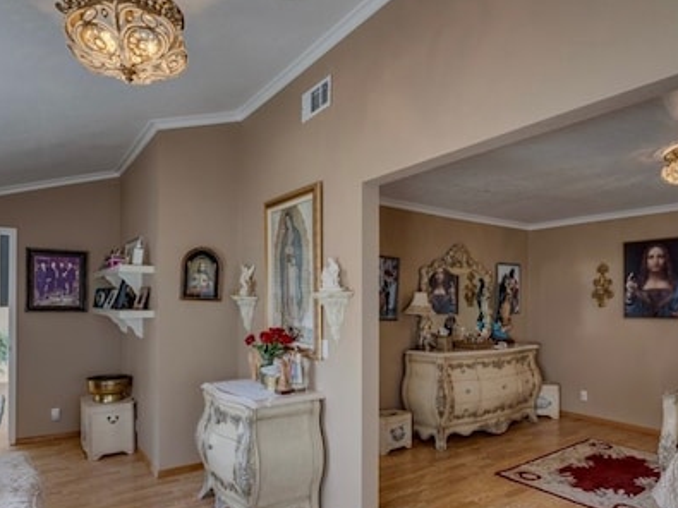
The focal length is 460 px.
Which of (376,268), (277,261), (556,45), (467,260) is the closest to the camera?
(556,45)

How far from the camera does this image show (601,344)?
554cm

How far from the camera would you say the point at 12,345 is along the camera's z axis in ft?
15.0

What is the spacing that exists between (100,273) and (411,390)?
3326 mm

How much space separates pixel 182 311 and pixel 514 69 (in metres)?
2.97

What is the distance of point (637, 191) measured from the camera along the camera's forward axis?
4.54m

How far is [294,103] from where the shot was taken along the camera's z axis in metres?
3.43

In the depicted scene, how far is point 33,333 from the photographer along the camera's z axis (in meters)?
4.66

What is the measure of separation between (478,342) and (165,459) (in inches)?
141

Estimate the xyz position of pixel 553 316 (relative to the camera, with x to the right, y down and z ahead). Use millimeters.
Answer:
(2869, 863, 6082)

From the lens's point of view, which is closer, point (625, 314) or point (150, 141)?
point (150, 141)

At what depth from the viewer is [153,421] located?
3687 millimetres

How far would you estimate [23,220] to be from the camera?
4.76m

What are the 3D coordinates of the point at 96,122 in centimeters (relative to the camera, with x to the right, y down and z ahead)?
(-180, -96, 353)

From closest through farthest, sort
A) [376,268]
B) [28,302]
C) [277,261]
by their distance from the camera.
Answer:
1. [376,268]
2. [277,261]
3. [28,302]

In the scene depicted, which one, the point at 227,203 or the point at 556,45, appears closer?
the point at 556,45

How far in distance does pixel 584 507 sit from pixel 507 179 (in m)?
2.66

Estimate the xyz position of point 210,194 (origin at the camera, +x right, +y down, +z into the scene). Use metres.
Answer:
(-1.10, -0.48, 3.98)

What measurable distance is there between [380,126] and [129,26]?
4.34ft

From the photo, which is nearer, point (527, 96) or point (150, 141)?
point (527, 96)

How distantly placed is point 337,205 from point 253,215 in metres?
1.15

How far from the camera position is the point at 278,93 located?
11.9ft

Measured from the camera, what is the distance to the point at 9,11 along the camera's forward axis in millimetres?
2055
